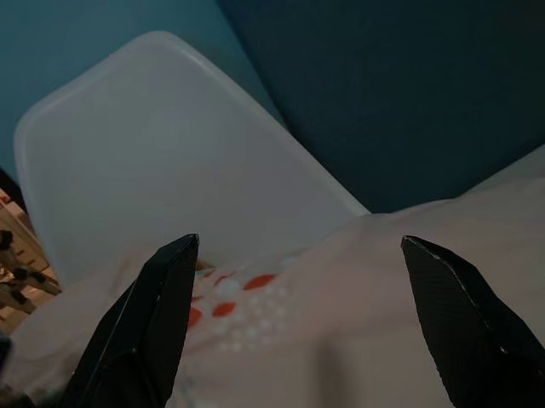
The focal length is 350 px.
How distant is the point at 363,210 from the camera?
0.486 meters

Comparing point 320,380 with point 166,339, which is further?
point 320,380

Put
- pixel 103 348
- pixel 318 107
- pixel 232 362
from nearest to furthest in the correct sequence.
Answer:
pixel 103 348 < pixel 232 362 < pixel 318 107

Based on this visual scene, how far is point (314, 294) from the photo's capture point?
0.790 feet

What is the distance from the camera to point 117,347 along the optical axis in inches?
2.62

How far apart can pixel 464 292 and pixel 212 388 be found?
0.606 ft

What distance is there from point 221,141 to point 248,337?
287 millimetres

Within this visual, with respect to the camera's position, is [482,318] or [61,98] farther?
[61,98]

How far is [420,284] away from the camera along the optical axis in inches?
3.97

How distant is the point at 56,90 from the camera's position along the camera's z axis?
18.59 inches

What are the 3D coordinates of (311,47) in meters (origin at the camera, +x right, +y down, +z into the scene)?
(0.047, -0.190, 0.428)

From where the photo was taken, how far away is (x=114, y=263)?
0.456 meters

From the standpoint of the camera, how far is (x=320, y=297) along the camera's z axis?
234 millimetres

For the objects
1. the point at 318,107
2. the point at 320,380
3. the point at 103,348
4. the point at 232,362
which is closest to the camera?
the point at 103,348

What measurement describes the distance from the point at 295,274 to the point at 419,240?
0.180 metres

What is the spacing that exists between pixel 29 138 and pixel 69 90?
8.3 centimetres

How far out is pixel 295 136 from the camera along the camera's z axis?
46.0 cm

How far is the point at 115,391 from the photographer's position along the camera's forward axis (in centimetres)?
6.5

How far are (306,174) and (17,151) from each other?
15.05 inches

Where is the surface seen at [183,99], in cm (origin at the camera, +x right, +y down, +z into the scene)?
(-12.0, -13.3, 45.9)

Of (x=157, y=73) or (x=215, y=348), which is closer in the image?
(x=215, y=348)

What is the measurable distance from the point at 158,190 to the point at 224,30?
0.244m

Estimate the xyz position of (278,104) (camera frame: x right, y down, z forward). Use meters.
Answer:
(0.007, -0.124, 0.449)
